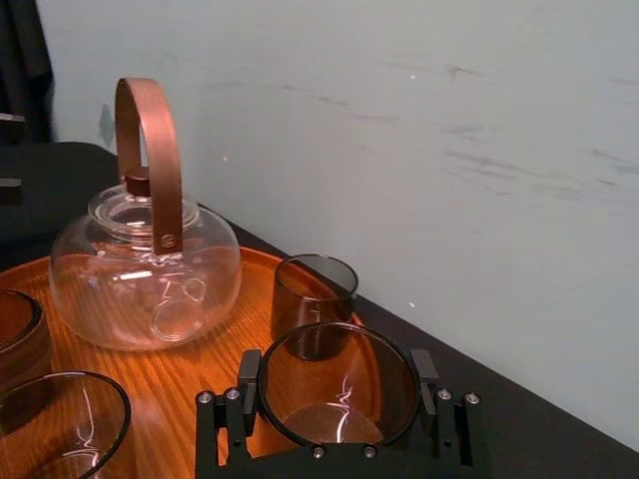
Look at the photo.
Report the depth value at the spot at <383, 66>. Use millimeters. About 335 mm.
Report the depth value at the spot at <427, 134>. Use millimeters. About 325 mm.
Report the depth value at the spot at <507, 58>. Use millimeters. About 271 mm.
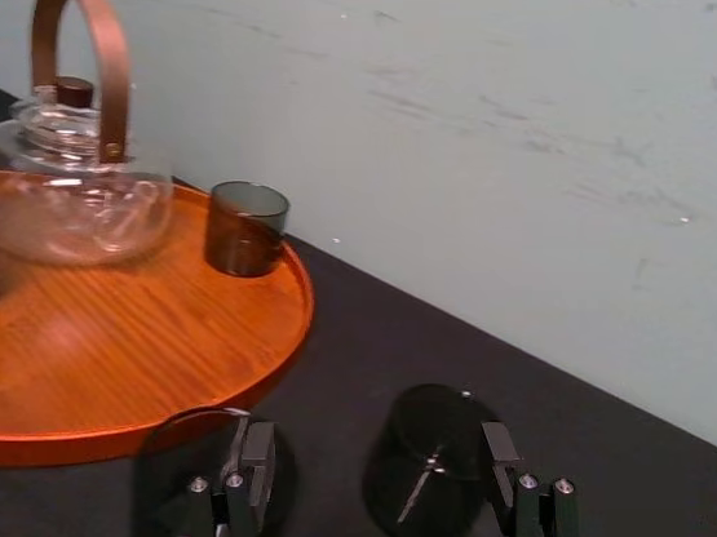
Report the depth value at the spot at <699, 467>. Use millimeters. About 368 mm.
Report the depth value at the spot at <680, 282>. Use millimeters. About 388 mm.
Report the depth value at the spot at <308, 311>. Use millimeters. About 385 mm.
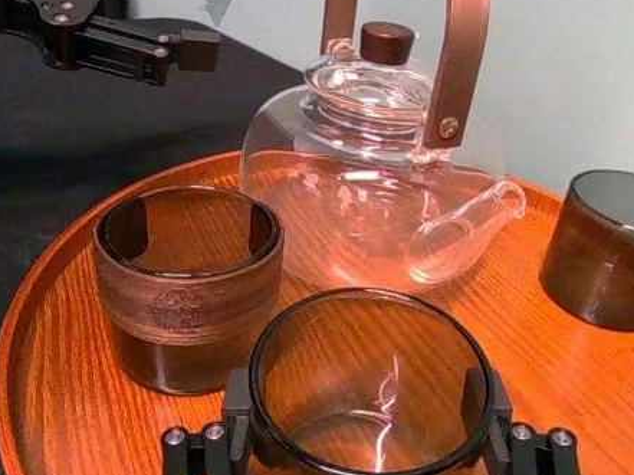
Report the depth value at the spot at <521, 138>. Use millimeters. About 432 mm.
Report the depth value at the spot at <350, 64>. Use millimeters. About 285 mm.
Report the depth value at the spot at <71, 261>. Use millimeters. About 291 mm.
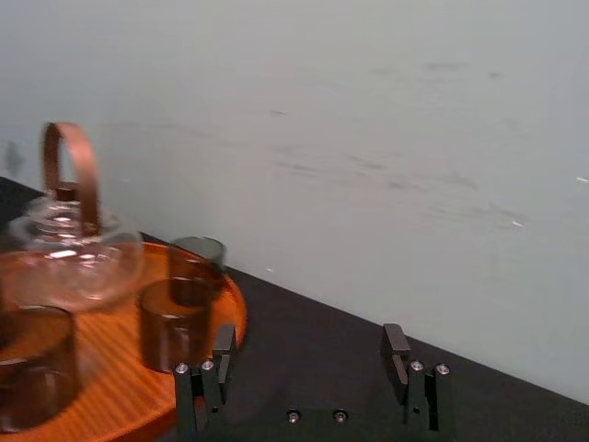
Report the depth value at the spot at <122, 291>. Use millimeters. About 390 mm.
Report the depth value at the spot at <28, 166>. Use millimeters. About 738 mm.
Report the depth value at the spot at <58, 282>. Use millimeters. About 350 mm.
